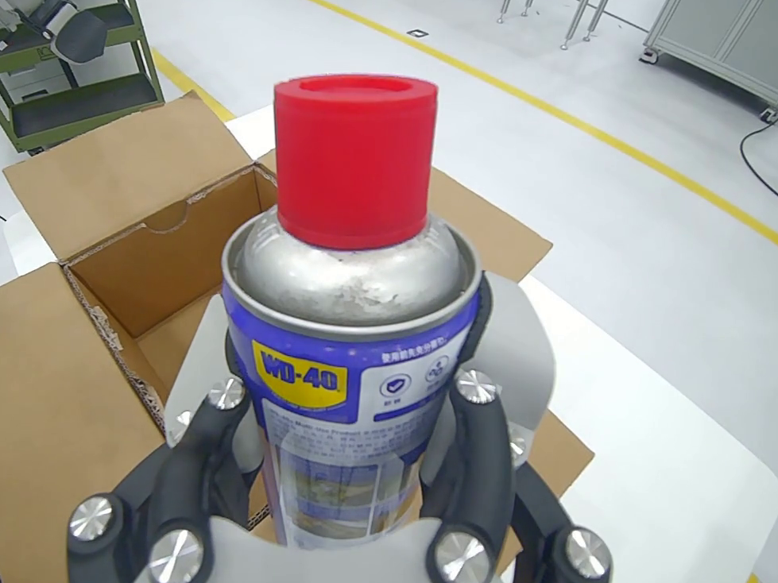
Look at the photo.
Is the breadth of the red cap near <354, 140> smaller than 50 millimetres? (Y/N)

Y

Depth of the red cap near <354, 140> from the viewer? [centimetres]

6.7 centimetres

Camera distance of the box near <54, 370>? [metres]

0.284 metres

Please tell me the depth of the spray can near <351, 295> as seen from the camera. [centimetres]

7.6 centimetres

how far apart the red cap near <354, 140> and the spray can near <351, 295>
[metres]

0.029 metres

